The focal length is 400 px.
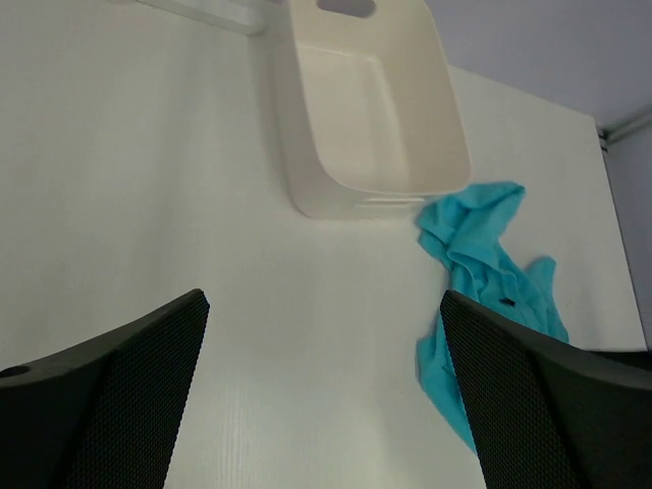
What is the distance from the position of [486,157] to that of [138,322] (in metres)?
0.652

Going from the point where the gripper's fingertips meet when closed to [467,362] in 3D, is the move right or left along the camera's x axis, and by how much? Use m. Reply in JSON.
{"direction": "right", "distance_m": 0.045}

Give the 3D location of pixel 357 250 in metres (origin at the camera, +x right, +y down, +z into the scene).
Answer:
(0.038, 0.002, 0.508)

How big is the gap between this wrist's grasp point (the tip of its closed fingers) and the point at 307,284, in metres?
0.321

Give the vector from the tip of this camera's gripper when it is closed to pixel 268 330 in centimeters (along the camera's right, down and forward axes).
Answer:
(-6.3, 7.1, 28.7)

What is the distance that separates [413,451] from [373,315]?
0.537ft

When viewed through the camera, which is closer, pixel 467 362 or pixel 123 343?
pixel 123 343

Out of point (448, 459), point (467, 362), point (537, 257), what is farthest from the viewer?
point (537, 257)

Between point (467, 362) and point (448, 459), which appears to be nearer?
point (467, 362)

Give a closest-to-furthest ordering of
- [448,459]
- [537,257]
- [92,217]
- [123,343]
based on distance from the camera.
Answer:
1. [123,343]
2. [92,217]
3. [448,459]
4. [537,257]

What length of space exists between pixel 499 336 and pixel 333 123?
0.491 meters

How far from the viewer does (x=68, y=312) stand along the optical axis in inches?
14.55

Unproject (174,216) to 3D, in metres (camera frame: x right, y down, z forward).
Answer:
(-0.167, -0.035, 0.432)

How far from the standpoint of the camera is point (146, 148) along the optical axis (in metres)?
0.442

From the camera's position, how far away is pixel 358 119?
0.566 meters

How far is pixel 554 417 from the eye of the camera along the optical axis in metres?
0.075

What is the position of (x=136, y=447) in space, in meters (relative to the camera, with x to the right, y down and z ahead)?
(-0.046, 0.048, 0.095)

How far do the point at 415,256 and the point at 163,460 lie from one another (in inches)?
18.20

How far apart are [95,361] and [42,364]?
0.011 m

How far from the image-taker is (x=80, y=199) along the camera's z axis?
40.1 cm

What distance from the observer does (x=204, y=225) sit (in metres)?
0.442

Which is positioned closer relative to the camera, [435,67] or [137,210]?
[137,210]

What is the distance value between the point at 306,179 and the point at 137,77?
23.7cm

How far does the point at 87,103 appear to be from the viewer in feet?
1.412

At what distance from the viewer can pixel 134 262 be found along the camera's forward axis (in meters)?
0.404

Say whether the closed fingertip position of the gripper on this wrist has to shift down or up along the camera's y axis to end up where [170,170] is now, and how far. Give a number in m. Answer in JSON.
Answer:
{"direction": "up", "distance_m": 0.106}

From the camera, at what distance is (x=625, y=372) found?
7.5 centimetres
